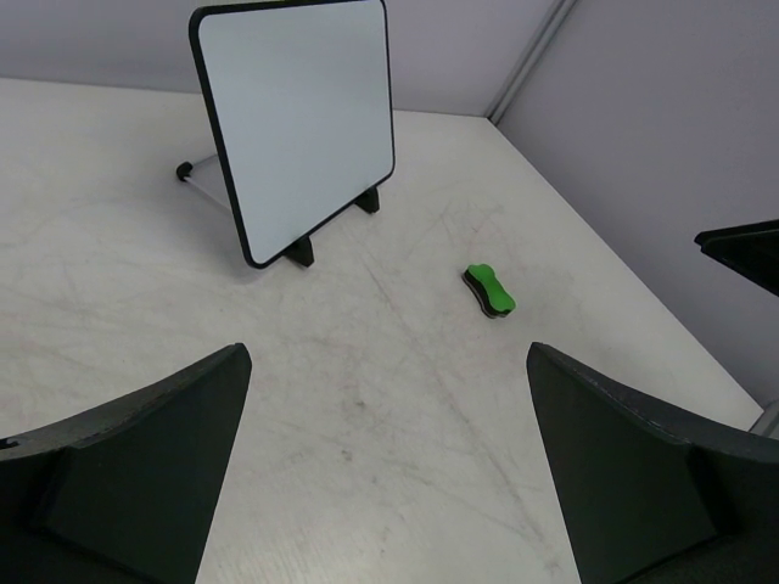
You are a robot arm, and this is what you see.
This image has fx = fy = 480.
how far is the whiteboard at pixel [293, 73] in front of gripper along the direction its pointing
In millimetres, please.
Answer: 345 millimetres
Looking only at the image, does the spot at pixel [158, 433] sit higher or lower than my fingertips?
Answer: lower
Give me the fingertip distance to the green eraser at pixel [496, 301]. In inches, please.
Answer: 17.0 inches
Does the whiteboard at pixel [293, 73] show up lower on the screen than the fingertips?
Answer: no
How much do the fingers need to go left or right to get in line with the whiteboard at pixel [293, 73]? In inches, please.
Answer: left: 3.5 inches
